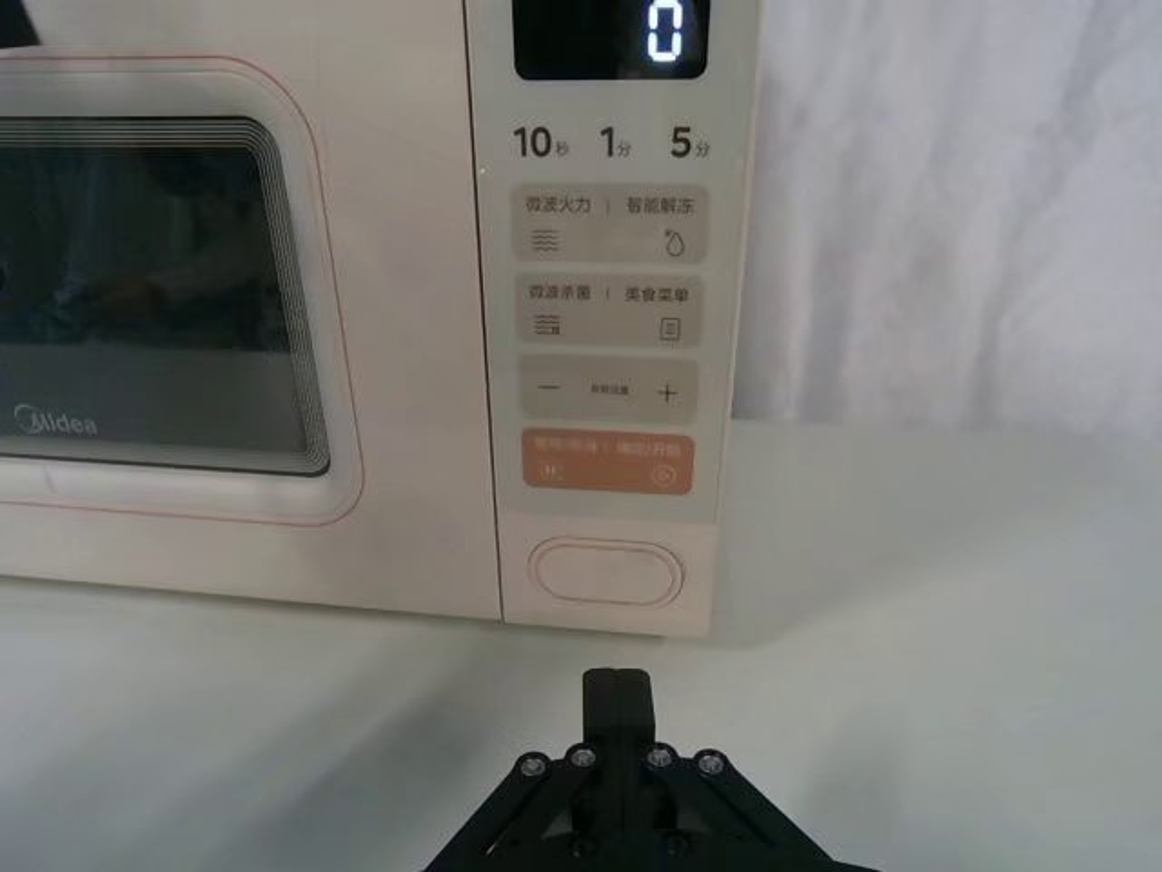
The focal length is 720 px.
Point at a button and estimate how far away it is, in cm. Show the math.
Location: (605, 573)
Edge pixels: (530, 566), (681, 576)
Apparent size = sqrt((681 - 530)^2 + (576 - 566)^2) = 151 px
Actual size: about 5.6 cm
Distance = focal length * actual size / apparent size = 720 * 5.6 / 151 = 26.7 cm
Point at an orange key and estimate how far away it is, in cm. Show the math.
Location: (605, 460)
Edge pixels: (523, 457), (695, 465)
Apparent size = sqrt((695 - 523)^2 + (465 - 457)^2) = 172 px
Actual size: about 5.9 cm
Distance = focal length * actual size / apparent size = 720 * 5.9 / 172 = 24.7 cm
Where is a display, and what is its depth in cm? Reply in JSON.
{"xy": [609, 33], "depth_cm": 18.9}
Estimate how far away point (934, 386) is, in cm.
53.9
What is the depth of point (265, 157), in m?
0.220
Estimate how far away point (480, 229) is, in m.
0.217
